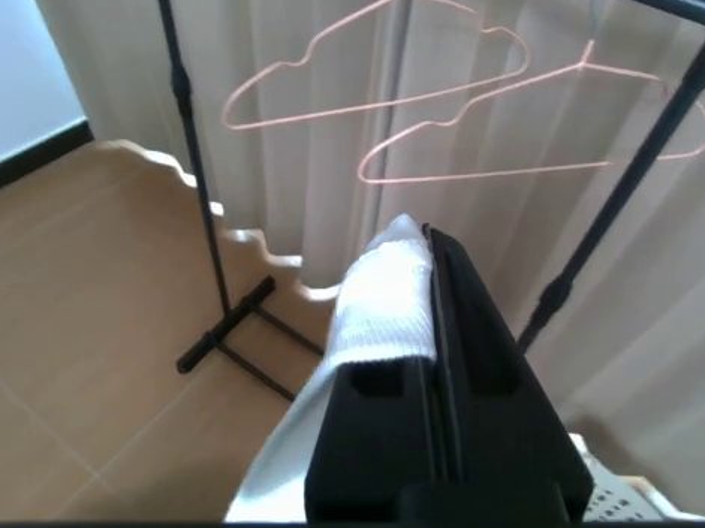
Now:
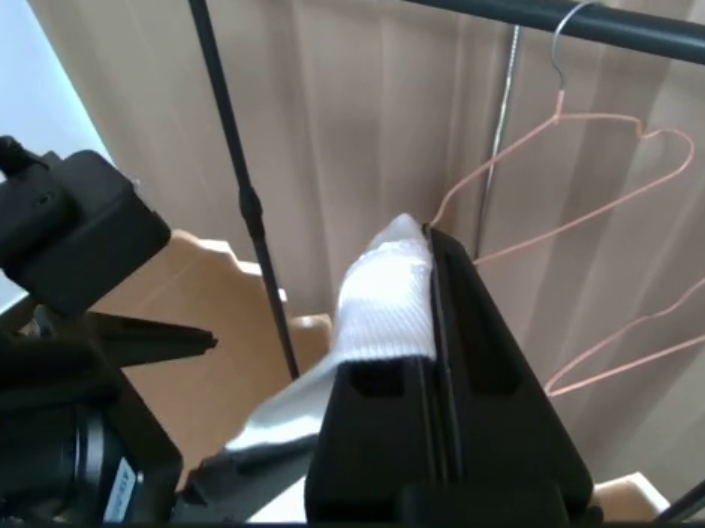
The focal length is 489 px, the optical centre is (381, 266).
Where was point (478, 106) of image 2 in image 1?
[390, 20]
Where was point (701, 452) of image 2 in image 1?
[562, 360]
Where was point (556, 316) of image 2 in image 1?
[451, 228]
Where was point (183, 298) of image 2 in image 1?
[121, 204]
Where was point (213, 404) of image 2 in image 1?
[141, 301]
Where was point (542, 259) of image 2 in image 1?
[442, 174]
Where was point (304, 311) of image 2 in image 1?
[239, 225]
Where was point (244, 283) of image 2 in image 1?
[184, 197]
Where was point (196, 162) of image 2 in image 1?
[143, 66]
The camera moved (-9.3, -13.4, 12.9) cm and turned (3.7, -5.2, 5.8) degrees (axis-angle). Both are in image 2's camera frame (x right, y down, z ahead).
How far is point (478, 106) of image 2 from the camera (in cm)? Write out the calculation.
In image 1: (390, 20)
Lens distortion: small
Without the rotation = (390, 20) rotated by (-3.7, 5.2, -5.8) degrees = (411, 56)
Disparity in x = 411 - 478 = -67 px
Pixels from centre = 411 - 381 = 30 px
Depth = (focal length * move right - pixels from centre * move ahead) / disparity = (489 * (-9.3) - 30 * 12.9) / (-67) = (-4547.7 - 387) / (-67) = -4934.7 / (-67) = 73.7 cm
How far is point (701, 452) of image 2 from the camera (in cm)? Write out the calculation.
In image 1: (562, 360)
Lens distortion: small
Without the rotation = (562, 360) rotated by (-3.7, 5.2, -5.8) degrees = (628, 375)
Disparity in y = 375 - 452 = -77 px
Pixels from centre = 375 - 266 = 109 px
Depth = (focal length * move down - pixels from centre * move ahead) / disparity = (489 * (-13.4) - 109 * 12.9) / (-77) = (-6552.6 - 1406.1) / (-77) = -7958.7 / (-77) = 103.4 cm
